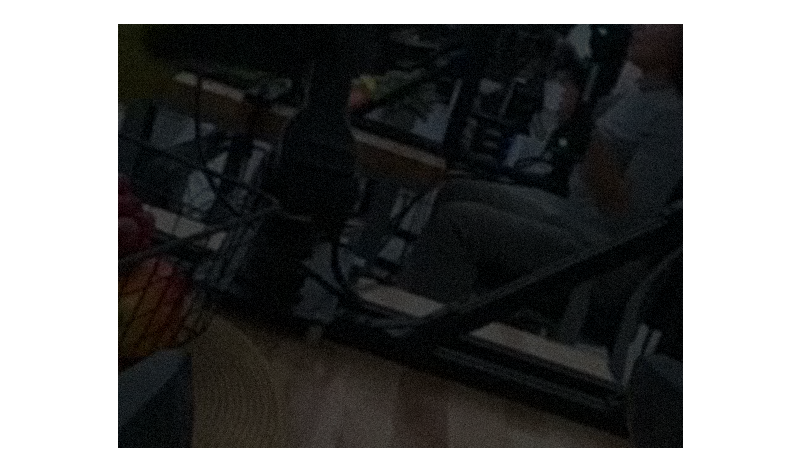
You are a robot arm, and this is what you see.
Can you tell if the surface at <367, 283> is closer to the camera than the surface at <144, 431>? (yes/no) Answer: No
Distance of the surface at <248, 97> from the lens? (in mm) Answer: ~1657 mm
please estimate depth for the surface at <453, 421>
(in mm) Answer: ~643 mm
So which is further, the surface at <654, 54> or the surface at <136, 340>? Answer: The surface at <654, 54>
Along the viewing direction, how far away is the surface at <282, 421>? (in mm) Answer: ~557 mm
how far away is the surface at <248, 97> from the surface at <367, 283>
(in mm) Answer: ~961 mm
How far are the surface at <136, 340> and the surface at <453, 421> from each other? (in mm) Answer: ~259 mm
